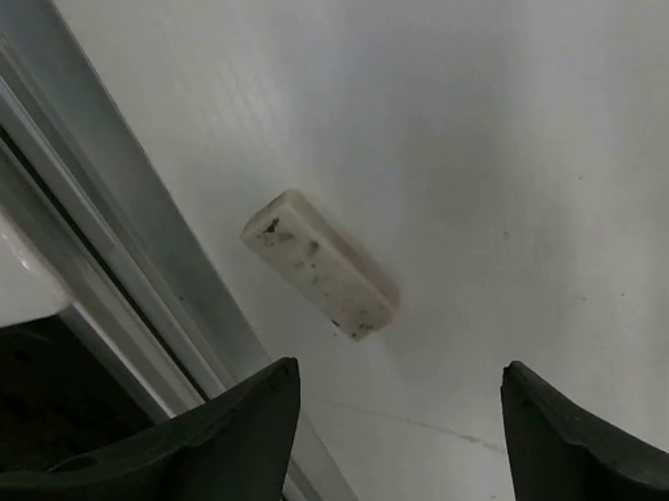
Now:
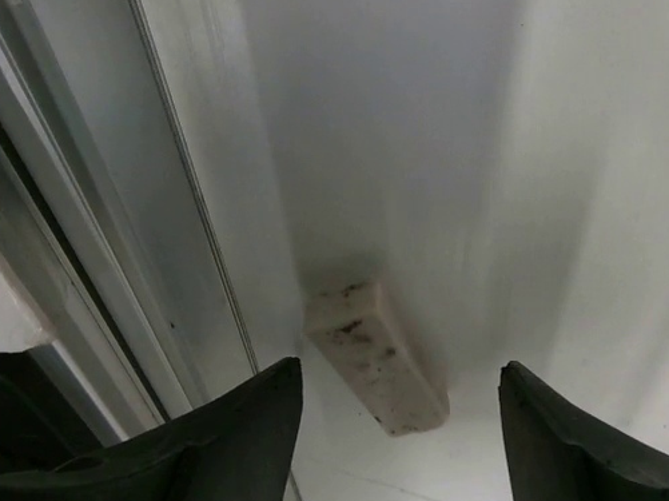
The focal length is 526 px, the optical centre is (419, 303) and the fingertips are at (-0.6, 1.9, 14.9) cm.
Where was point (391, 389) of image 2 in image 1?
[332, 286]
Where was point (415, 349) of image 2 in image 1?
[338, 241]
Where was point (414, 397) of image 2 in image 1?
[356, 292]
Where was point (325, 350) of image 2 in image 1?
[262, 254]
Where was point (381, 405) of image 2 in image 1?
[331, 306]
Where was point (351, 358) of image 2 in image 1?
[286, 258]
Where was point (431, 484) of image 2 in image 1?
[425, 403]
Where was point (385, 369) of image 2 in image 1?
[318, 264]
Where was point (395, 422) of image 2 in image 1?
[351, 324]
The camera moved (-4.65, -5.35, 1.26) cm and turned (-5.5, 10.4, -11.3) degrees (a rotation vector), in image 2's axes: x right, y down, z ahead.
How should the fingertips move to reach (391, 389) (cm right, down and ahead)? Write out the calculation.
Match in image 1: (332, 286)
Lens distortion: small
Corrected for the turn = (332, 286) rotated by (5.5, -10.4, 11.3) degrees = (240, 206)
Parallax in y = 206 - 389 = -183 px
Pixels from centre = 206 - 303 = -97 px
Depth = (focal length * move down - pixels from centre * move ahead) / parallax = (526 * (-5.35) - (-97) * 1.26) / (-183) = (-2814.1 - (-122.22)) / (-183) = -2691.88 / (-183) = 14.7 cm
Right of the camera = (x - centre x) * depth / focal length = (391 - 419) * 14.7 / 526 = -0.8 cm
Down from the camera = (y - centre y) * depth / focal length = (389 - 303) * 14.7 / 526 = 2.4 cm
Offset = (right, down, depth) - fingertips = (-0.8, 2.4, 14.7) - (-0.6, 1.9, 14.9) = (-0.2, 0.5, -0.2) cm
Between the fingers? yes
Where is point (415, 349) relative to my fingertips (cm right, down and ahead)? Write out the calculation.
Match in image 1: (338, 241)
Lens distortion: small
Corrected for the turn = (338, 241) rotated by (5.5, -10.4, 11.3) degrees = (255, 160)
Parallax in y = 160 - 349 = -189 px
Pixels from centre = 160 - 303 = -143 px
Depth = (focal length * move down - pixels from centre * move ahead) / parallax = (526 * (-5.35) - (-143) * 1.26) / (-189) = (-2814.1 - (-180.18)) / (-189) = -2633.92 / (-189) = 13.9 cm
Right of the camera = (x - centre x) * depth / focal length = (415 - 419) * 13.9 / 526 = -0.1 cm
Down from the camera = (y - centre y) * depth / focal length = (349 - 303) * 13.9 / 526 = 1.2 cm
Offset = (right, down, depth) - fingertips = (-0.1, 1.2, 13.9) - (-0.6, 1.9, 14.9) = (0.5, -0.7, -1.0) cm
Between the fingers? maybe
